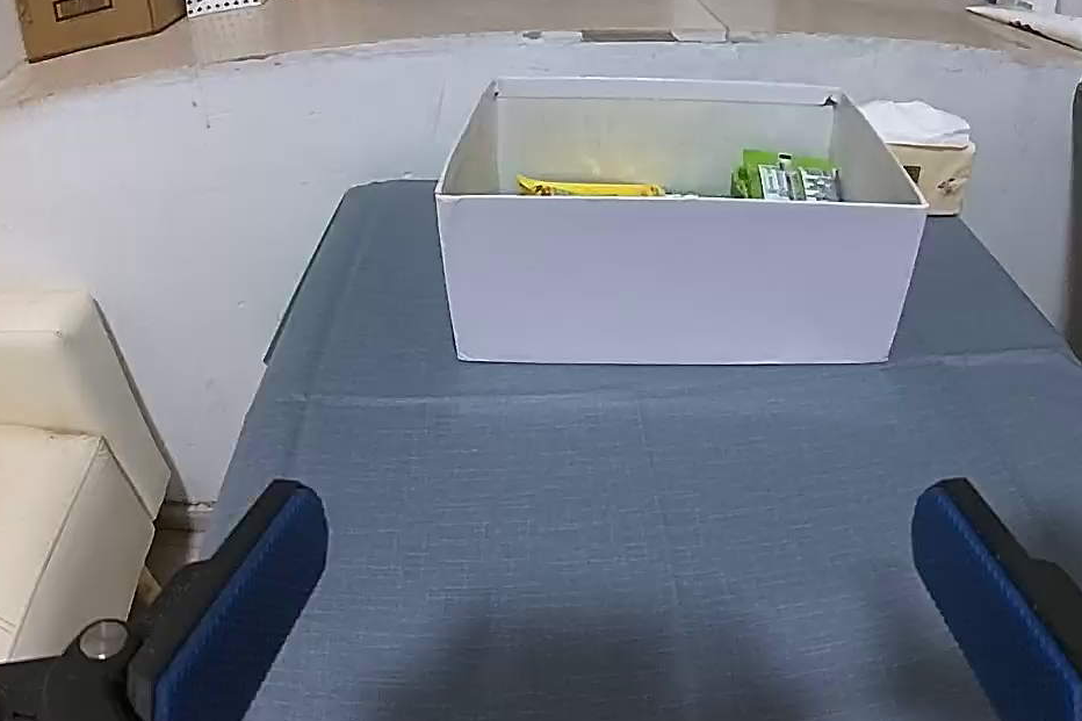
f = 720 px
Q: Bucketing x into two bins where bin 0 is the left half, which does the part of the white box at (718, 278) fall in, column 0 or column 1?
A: column 1
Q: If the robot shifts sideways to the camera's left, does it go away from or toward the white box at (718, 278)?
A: away from
